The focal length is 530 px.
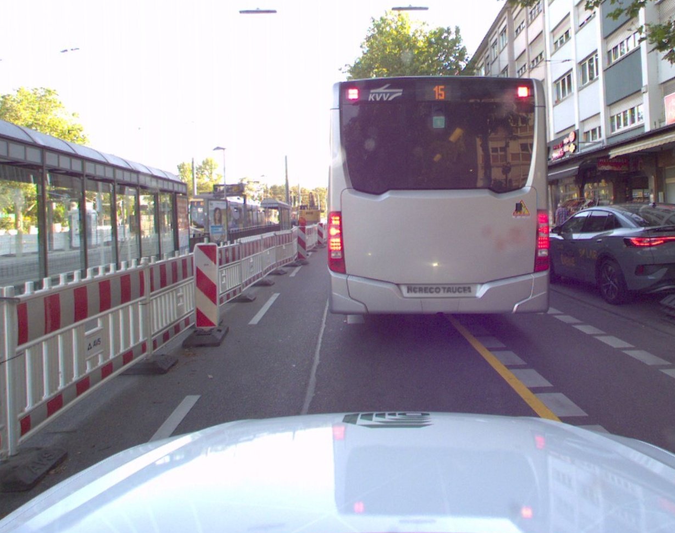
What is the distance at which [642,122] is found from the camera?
726 inches

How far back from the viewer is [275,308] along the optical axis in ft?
29.2

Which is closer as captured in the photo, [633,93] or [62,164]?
[62,164]

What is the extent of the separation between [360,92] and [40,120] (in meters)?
61.1

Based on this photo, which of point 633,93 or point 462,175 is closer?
point 462,175

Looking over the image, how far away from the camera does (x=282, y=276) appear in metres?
13.6

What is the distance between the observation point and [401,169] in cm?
586

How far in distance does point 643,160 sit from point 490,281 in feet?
54.6

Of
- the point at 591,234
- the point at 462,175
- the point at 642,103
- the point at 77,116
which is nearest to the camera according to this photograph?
the point at 462,175

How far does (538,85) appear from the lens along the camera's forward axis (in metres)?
5.56

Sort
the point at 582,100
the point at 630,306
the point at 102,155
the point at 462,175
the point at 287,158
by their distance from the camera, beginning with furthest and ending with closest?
the point at 287,158, the point at 582,100, the point at 102,155, the point at 630,306, the point at 462,175

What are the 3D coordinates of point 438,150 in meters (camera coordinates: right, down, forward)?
(1.15, -1.27, 5.78)

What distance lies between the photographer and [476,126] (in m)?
5.68

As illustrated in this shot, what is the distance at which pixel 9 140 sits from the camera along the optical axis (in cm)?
769

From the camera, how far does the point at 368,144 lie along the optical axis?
5.87 meters

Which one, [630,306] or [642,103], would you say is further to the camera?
[642,103]

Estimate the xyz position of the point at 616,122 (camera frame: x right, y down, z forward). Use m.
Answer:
(11.45, -5.77, 20.50)

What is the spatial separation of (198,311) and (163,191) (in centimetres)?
1092

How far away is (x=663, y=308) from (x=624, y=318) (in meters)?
0.52

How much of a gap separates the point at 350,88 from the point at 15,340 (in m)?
3.97

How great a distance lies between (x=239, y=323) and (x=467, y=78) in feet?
14.5

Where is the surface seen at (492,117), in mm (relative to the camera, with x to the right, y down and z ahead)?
(1748, -1643, 5726)

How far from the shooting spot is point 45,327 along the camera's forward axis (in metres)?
3.81
